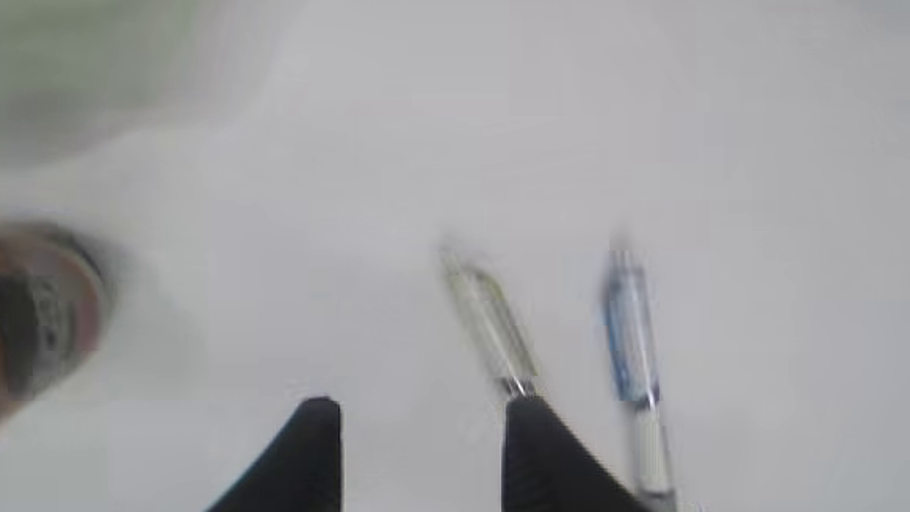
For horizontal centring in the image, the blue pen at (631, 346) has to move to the left.
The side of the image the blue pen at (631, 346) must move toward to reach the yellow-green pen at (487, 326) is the left.
